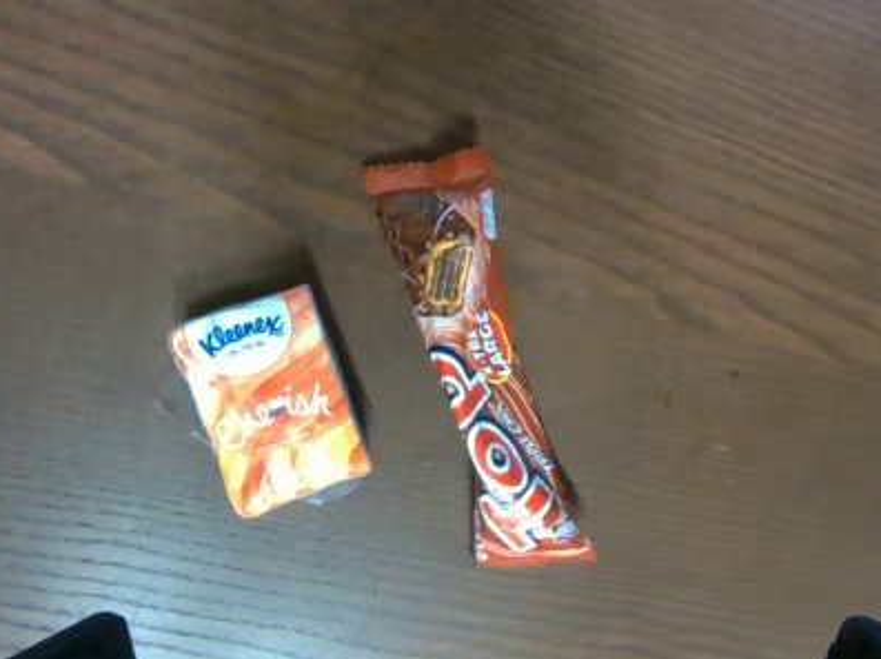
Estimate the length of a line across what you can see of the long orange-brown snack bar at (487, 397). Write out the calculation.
Physical size ≈ 16.6 cm
Edges: (425, 164), (532, 565)
Size in pixels = sqrt((532 - 425)^2 + (565 - 164)^2) = 415 px
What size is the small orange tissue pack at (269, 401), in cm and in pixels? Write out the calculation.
Physical size ≈ 7.3 cm
Edges: (235, 306), (305, 498)
Size in pixels = sqrt((305 - 235)^2 + (498 - 306)^2) = 204 px
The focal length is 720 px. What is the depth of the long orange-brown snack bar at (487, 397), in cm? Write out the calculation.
Depth = focal length * physical size / size in pixels = 720 * 16.6 / 415 = 28.8 cm
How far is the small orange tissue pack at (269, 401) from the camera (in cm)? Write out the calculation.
Depth = focal length * physical size / size in pixels = 720 * 7.3 / 204 = 25.8 cm
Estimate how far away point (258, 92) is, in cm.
28.1
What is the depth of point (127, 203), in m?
0.271
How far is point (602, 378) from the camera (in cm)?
32.8
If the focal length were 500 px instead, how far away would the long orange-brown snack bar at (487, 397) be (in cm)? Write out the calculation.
Depth = focal length * physical size / size in pixels = 500 * 16.6 / 415 = 20.0 cm
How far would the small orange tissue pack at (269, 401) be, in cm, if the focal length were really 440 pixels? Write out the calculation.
Depth = focal length * physical size / size in pixels = 440 * 7.3 / 204 = 15.7 cm
